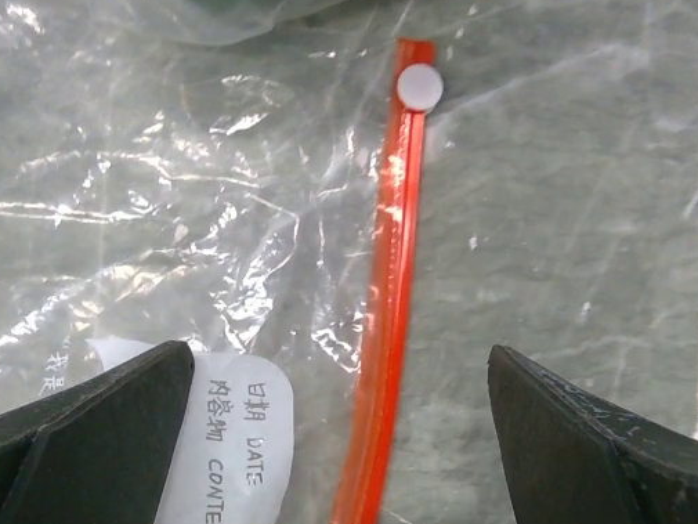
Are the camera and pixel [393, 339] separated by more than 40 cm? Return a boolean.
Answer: false
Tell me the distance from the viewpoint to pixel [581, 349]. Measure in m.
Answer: roughly 0.188 m
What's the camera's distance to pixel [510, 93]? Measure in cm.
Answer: roughly 20.1 cm
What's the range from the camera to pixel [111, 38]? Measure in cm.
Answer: roughly 19.1 cm
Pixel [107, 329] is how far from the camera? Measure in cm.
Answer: roughly 17.6 cm
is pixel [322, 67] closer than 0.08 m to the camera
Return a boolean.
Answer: false
